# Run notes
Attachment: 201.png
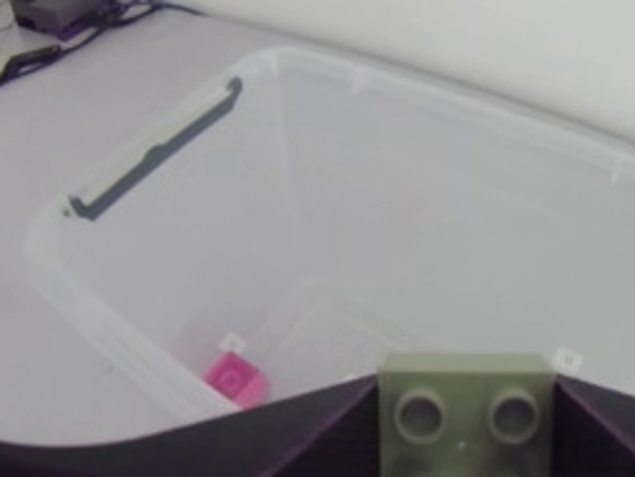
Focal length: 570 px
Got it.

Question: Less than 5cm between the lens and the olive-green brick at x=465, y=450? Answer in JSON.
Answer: {"result": false}

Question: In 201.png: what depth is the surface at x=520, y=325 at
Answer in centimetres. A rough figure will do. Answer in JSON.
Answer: {"result_cm": 31}

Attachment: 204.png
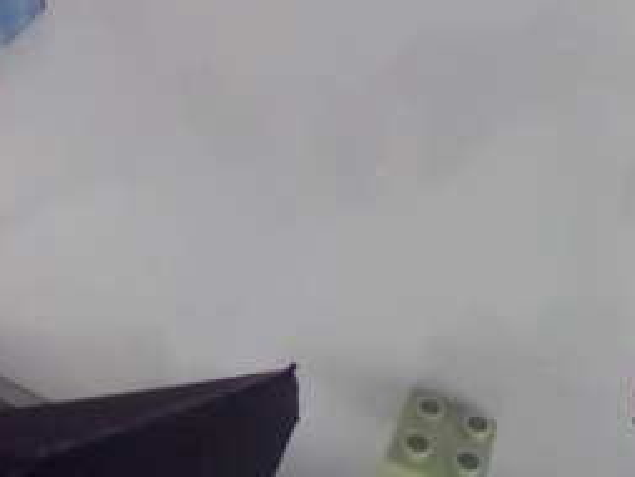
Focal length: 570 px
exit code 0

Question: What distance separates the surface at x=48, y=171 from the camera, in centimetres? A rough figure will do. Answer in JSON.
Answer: {"result_cm": 21}

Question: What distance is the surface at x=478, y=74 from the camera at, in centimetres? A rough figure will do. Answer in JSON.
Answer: {"result_cm": 13}

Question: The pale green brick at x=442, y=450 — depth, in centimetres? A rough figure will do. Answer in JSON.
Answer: {"result_cm": 16}

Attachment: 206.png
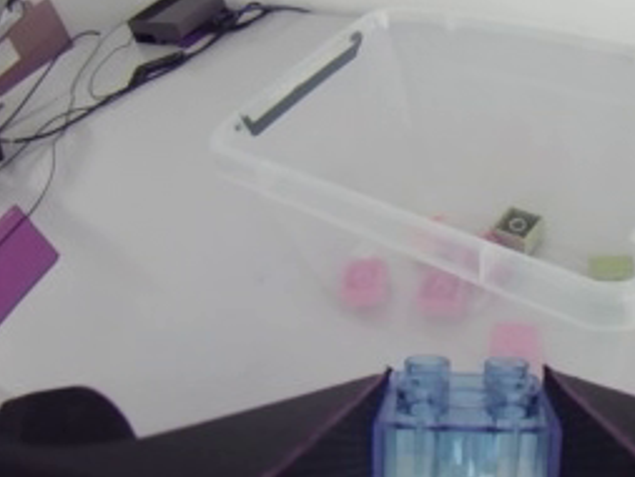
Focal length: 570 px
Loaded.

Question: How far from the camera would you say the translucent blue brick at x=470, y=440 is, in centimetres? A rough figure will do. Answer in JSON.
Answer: {"result_cm": 9}

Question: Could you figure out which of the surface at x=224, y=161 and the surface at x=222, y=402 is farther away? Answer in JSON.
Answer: {"result": "surface at x=222, y=402"}

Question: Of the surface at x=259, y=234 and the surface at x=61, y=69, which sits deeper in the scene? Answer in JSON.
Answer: {"result": "surface at x=61, y=69"}

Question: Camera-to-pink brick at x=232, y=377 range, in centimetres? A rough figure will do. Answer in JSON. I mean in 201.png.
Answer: {"result_cm": 36}

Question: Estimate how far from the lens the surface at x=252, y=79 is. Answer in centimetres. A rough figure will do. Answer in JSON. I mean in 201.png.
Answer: {"result_cm": 32}

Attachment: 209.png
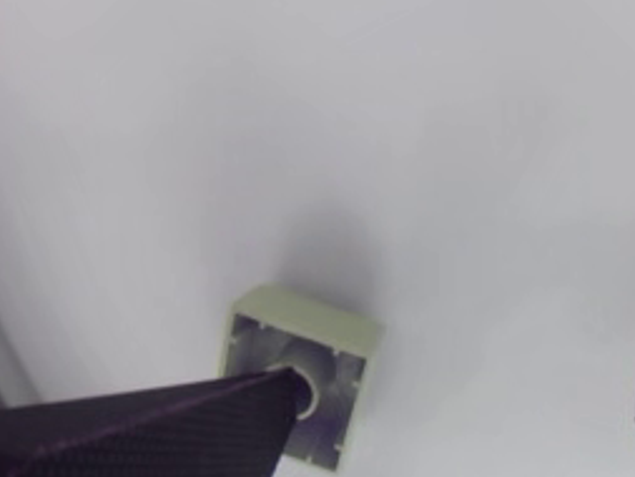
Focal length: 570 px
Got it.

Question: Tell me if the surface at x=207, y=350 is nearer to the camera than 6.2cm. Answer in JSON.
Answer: {"result": false}

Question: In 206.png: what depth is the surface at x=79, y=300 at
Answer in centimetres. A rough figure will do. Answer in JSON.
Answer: {"result_cm": 60}

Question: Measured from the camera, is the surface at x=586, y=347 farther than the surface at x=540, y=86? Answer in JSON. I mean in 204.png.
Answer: {"result": true}

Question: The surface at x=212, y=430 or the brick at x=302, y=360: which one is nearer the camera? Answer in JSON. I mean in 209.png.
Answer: {"result": "surface at x=212, y=430"}

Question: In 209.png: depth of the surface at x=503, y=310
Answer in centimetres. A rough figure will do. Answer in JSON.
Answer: {"result_cm": 13}

